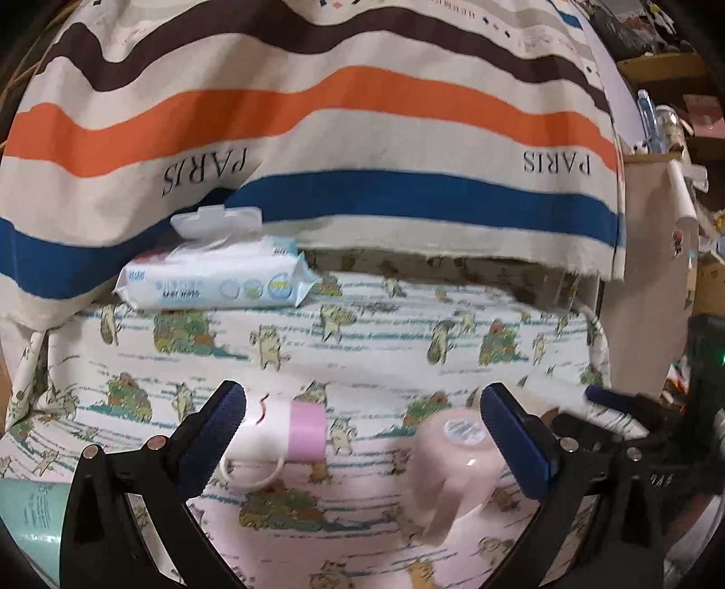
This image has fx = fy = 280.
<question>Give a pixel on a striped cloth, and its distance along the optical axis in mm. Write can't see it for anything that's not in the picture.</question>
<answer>362,136, 295 millimeters</answer>
